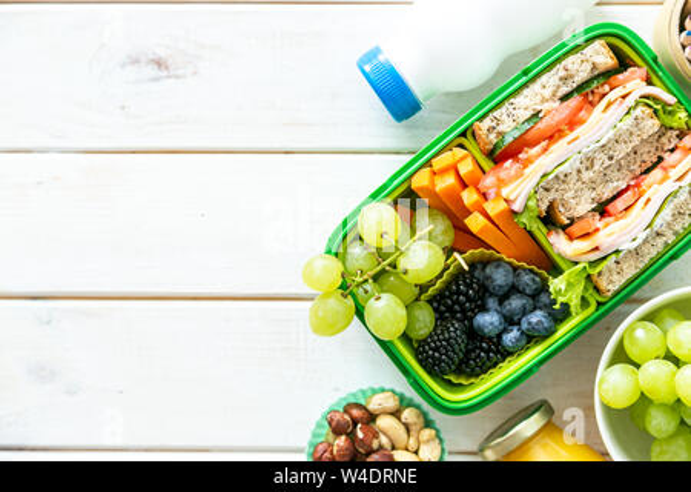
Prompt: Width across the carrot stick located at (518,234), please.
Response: about 0.9 centimeters

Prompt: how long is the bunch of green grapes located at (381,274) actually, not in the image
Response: about 9.4 centimeters

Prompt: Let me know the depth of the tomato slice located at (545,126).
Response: about 59.0 centimeters

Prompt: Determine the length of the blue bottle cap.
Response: about 4.4 centimeters

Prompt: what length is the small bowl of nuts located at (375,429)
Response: about 6.7 centimeters

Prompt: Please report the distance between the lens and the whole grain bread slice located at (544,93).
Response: about 58.8 centimeters

